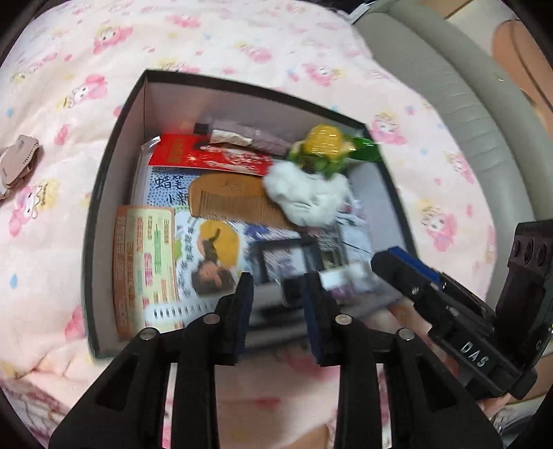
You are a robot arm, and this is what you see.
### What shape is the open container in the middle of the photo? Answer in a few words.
Roughly rectangular

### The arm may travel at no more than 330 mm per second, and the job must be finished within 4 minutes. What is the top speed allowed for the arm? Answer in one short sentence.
The arm may travel at up to 330 mm per second.

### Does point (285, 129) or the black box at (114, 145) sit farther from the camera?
Point (285, 129)

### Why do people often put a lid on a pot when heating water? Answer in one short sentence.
A lid keeps the heat in, so the water boils sooner.

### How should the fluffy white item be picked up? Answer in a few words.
Gently, with a light squeeze

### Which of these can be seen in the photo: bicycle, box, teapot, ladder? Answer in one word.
Box

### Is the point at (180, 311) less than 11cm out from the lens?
No

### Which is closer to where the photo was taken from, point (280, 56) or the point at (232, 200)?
The point at (232, 200)

